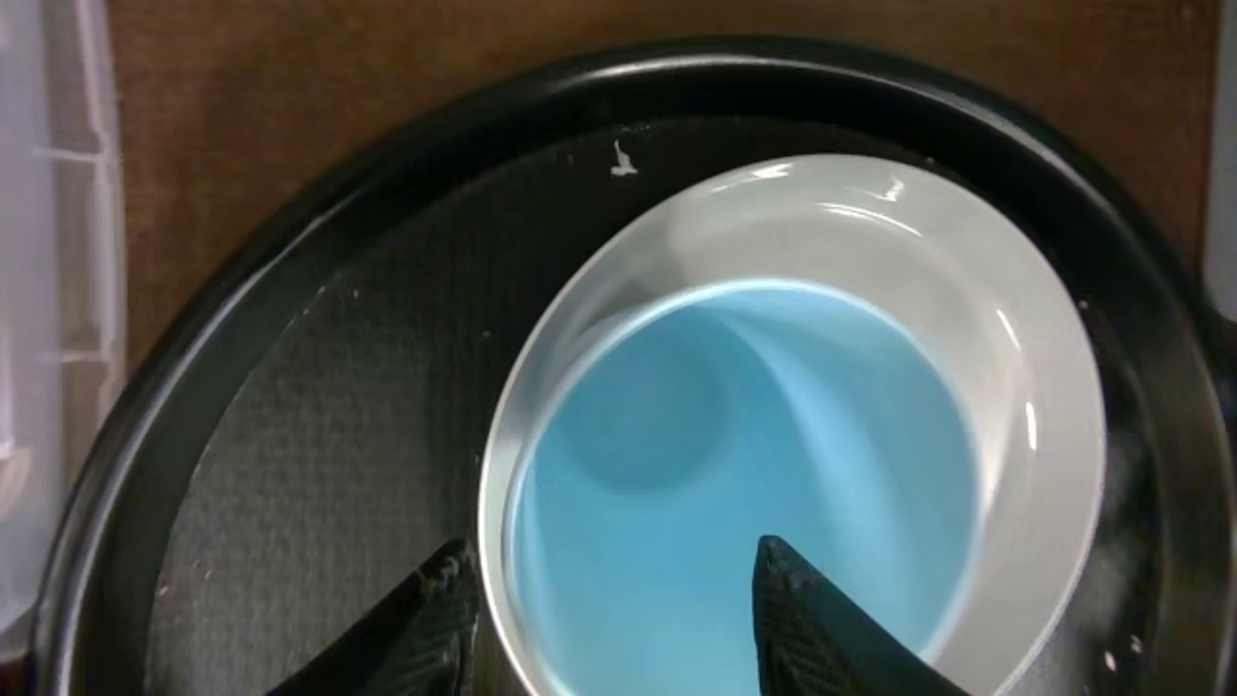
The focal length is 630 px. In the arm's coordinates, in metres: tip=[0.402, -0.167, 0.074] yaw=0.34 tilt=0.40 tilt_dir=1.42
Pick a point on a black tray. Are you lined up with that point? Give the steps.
Black tray: at (277, 490)
Spot straight below the gripper: (559, 441)
Gap right in the picture ≈ -0.074 m
Gap up in the picture ≈ -0.011 m
Picture right, in the arm's axes = (cos(yaw), sin(yaw)) = (cos(0.34), sin(0.34)) = (0.943, 0.333)
Picture up, in the arm's axes = (-sin(yaw), cos(yaw)) = (-0.333, 0.943)
Move = gap right · picture right + gap up · picture up = -0.074 · (0.943, 0.333) + (-0.011) · (-0.333, 0.943) = (-0.066, -0.035) m
New position = tip + move = (0.402, -0.167) + (-0.066, -0.035) = (0.336, -0.202) m
Length of the move = √((-0.066)² + (-0.035)²) = 0.075 m
Lined up (within 0.02 m)? 0.075 ≥ 0.02, so no
